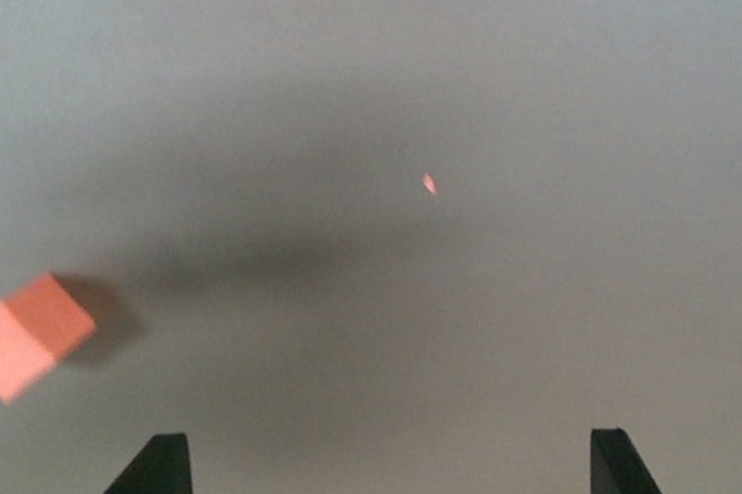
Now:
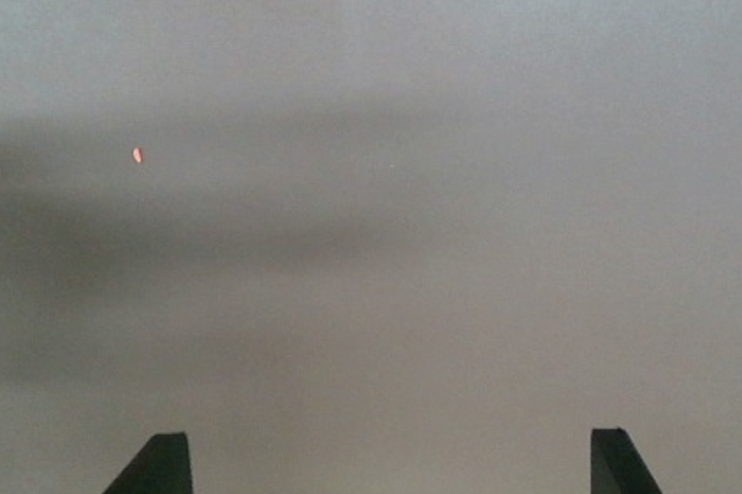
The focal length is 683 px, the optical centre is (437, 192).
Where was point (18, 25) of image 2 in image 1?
[279, 49]
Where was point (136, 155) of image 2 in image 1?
[424, 186]
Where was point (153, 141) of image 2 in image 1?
[445, 168]
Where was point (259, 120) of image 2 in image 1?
[574, 129]
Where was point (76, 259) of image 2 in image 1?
[355, 312]
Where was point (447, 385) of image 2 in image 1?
out of view
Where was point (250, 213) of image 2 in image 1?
[563, 240]
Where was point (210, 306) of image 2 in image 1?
[514, 351]
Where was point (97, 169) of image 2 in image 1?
[378, 207]
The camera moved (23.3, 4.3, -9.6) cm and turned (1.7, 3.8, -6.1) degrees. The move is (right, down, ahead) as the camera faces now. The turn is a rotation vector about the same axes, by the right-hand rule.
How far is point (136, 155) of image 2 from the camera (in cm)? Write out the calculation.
Match in image 1: (424, 186)
Lens distortion: small
Without the rotation = (424, 186) rotated by (-1.7, -3.8, 6.1) degrees = (378, 202)
Shift in x = 378 - 136 = 242 px
Pixels from centre = 378 - 437 = -59 px
Depth = (focal length * move right - pixels from centre * move ahead) / shift = (683 * 23.3 - (-59) * (-9.6)) / 242 = (15913.9 - 566.4) / 242 = 15347.5 / 242 = 63.4 cm
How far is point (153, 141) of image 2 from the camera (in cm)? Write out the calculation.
Match in image 1: (445, 168)
Lens distortion: small
Without the rotation = (445, 168) rotated by (-1.7, -3.8, 6.1) degrees = (401, 187)
Shift in x = 401 - 153 = 248 px
Pixels from centre = 401 - 437 = -36 px
Depth = (focal length * move right - pixels from centre * move ahead) / shift = (683 * 23.3 - (-36) * (-9.6)) / 248 = (15913.9 - 345.6) / 248 = 15568.3 / 248 = 62.8 cm
